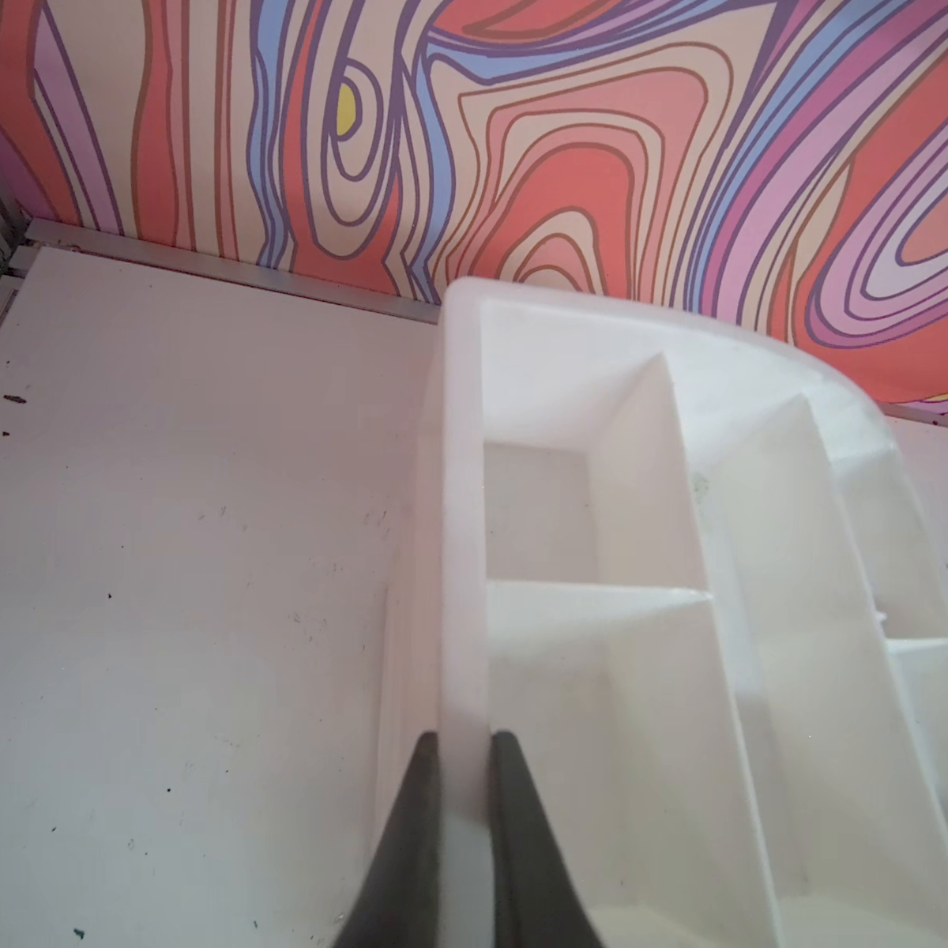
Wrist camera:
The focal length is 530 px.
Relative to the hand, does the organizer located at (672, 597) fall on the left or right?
right

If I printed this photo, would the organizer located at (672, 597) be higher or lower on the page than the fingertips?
higher

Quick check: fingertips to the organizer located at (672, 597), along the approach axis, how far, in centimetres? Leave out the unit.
3.5

